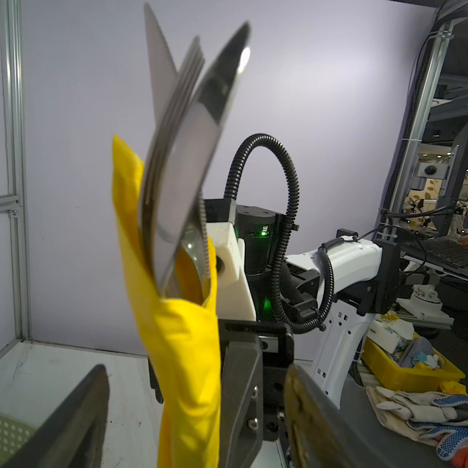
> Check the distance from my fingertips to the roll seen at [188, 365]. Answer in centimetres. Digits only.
2.3
